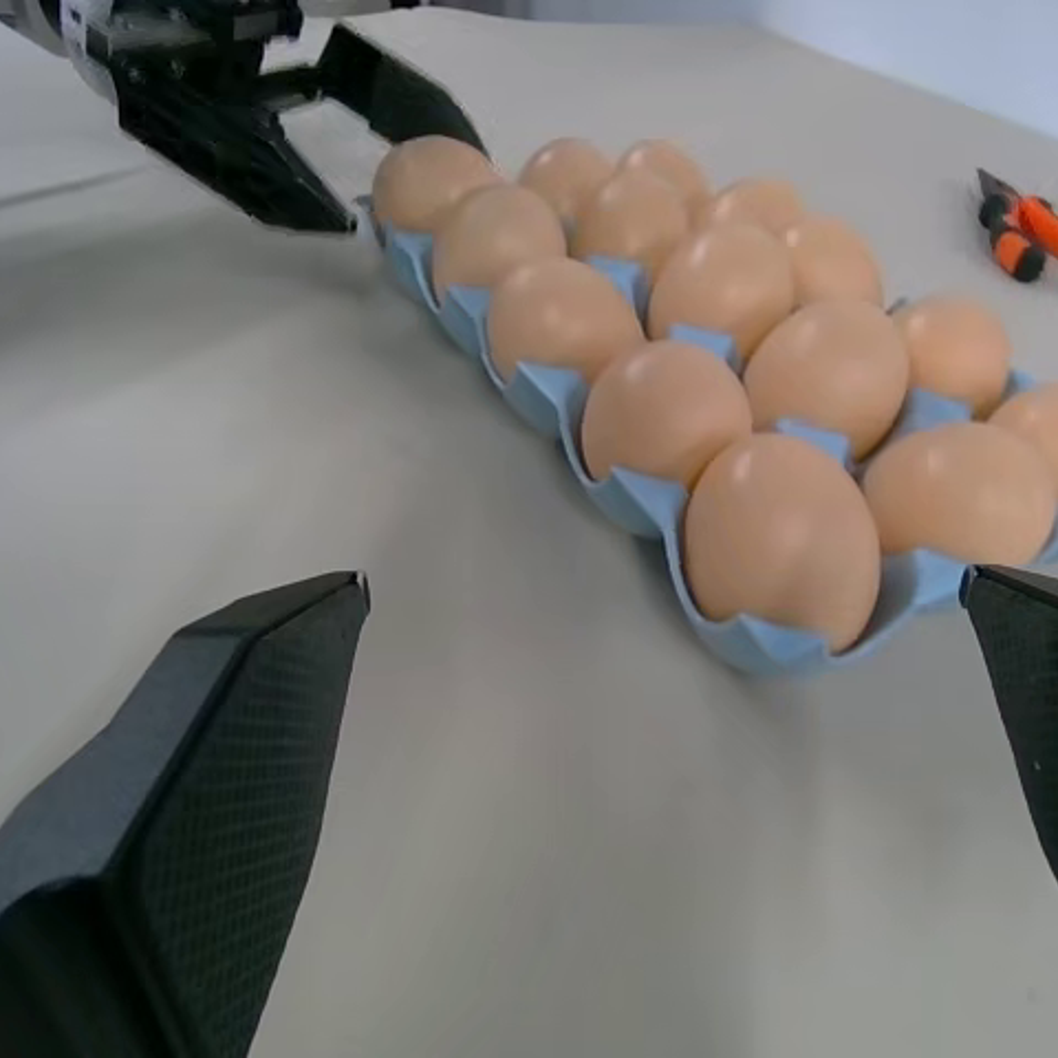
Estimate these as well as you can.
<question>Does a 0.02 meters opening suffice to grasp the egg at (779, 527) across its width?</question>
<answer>nope</answer>
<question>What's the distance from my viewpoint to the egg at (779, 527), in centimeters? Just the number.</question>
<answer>17.8</answer>
